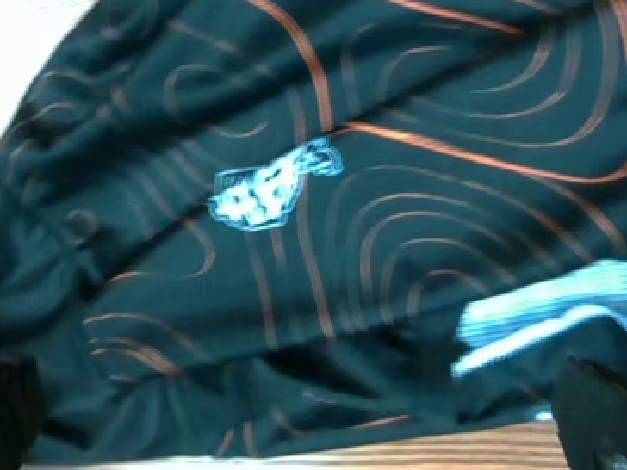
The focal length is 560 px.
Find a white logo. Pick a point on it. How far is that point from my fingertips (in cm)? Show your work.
Where the fingertips would meet: at (296, 382), depth ≈ 9.5 cm
White logo: at (252, 204), depth ≈ 23.7 cm
Forward = object depth − fingertip depth = 23.7 − 9.5 = 14.2 cm
Right of the fingertips ≈ -1.9 cm
Down from the fingertips ≈ -2.4 cm
Straight-line distance = √(forward² + right² + down²) = √(14.2² + (-1.9)² + (-2.4)²) = 14.5 cm
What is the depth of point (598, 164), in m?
0.20
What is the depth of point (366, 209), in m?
0.23
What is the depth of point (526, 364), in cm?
21.4
